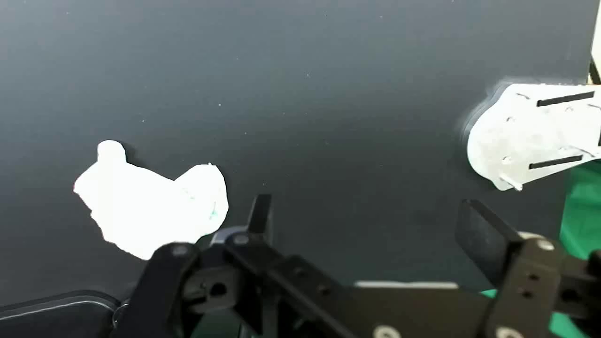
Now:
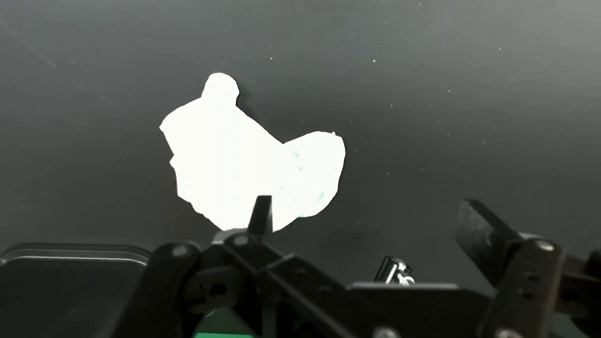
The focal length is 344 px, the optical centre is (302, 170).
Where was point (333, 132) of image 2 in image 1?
[209, 163]
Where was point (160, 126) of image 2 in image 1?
[74, 190]
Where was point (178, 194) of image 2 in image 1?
[105, 239]
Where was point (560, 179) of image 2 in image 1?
[398, 157]
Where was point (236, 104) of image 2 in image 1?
[127, 160]
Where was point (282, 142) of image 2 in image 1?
[173, 179]
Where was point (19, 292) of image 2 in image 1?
out of view
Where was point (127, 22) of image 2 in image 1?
[27, 120]
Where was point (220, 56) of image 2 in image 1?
[101, 127]
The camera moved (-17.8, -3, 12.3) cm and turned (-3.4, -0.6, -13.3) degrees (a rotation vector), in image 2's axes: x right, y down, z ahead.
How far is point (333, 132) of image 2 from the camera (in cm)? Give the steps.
In image 1: (209, 163)
Lens distortion: small
Corrected for the turn = (209, 163) rotated by (3.4, 0.6, 13.3) degrees = (219, 122)
Shift in x = 219 − 333 = -114 px
Pixels from centre = 219 − 302 = -83 px
Depth = (focal length × move right − pixels from centre × move ahead) / shift = (344 × (-17.8) − (-83) × 12.3) / (-114) = (-6123.2 − (-1020.9)) / (-114) = -5102.3 / (-114) = 44.8 cm
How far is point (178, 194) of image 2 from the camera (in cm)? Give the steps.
In image 1: (105, 239)
Lens distortion: small
Corrected for the turn = (105, 239) rotated by (3.4, 0.6, 13.3) degrees = (103, 172)
Shift in x = 103 − 178 = -75 px
Pixels from centre = 103 − 302 = -199 px
Depth = (focal length × move right − pixels from centre × move ahead) / shift = (344 × (-17.8) − (-199) × 12.3) / (-75) = (-6123.2 − (-2447.7)) / (-75) = -3675.5 / (-75) = 49.0 cm
